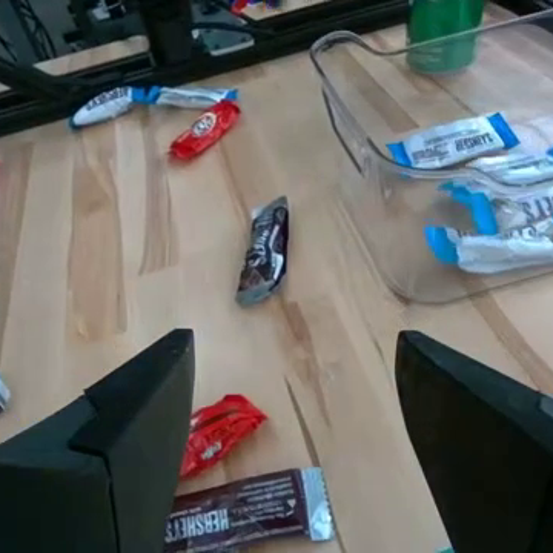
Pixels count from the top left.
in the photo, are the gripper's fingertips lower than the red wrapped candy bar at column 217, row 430 No.
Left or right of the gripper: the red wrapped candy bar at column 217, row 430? Left for the red wrapped candy bar at column 217, row 430.
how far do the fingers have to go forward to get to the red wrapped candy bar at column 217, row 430 Approx. 111 mm.
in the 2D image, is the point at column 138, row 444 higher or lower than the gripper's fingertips The point at column 138, row 444 is lower in the 2D image.
